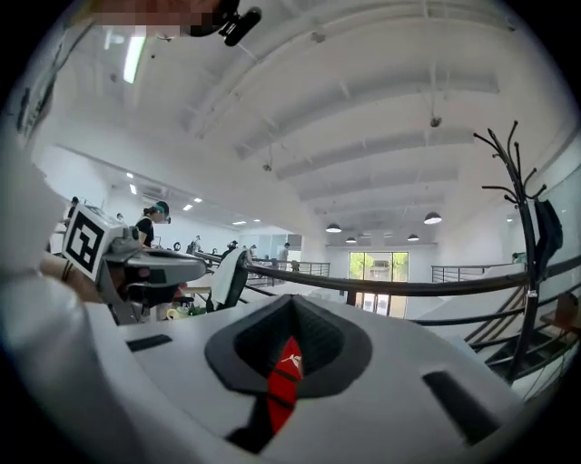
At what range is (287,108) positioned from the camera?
2075mm

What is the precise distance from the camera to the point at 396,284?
26.71 inches

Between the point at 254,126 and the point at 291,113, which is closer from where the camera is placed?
the point at 291,113

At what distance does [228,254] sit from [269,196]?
136.73 inches

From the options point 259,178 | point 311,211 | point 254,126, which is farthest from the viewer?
point 311,211

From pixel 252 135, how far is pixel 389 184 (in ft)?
14.007

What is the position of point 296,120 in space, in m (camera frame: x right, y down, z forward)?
(0.094, -2.146, 2.320)

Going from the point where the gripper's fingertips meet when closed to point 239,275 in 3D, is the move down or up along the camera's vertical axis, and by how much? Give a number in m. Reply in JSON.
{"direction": "down", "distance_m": 0.332}

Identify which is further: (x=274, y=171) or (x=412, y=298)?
(x=412, y=298)

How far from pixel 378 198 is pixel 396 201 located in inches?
29.09

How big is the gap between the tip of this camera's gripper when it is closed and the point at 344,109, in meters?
2.837

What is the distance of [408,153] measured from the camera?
257.3cm

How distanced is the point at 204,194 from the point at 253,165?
1693 mm

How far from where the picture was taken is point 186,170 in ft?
7.867

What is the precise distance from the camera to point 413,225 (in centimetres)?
557.2

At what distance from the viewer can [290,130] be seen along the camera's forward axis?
2.438m

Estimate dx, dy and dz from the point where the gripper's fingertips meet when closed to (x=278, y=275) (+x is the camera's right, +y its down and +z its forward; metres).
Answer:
(-0.115, 0.378, 1.091)

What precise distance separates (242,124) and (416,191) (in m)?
5.690

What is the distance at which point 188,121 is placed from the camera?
1961 mm

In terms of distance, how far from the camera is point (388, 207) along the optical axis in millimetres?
4762

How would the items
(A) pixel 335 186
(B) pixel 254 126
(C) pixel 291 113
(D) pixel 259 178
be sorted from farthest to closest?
(A) pixel 335 186 > (D) pixel 259 178 > (B) pixel 254 126 > (C) pixel 291 113

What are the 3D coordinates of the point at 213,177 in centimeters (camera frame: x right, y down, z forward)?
(-187.0, -123.6, 292.5)

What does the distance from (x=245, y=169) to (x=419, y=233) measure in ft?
26.719

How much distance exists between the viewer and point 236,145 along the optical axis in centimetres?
310.6

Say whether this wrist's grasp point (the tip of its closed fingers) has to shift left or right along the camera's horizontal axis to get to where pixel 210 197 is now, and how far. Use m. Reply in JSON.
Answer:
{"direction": "left", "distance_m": 1.929}

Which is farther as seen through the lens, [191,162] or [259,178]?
[259,178]

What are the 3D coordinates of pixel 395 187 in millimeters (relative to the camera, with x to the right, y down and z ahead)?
(3513, -1405, 3900)
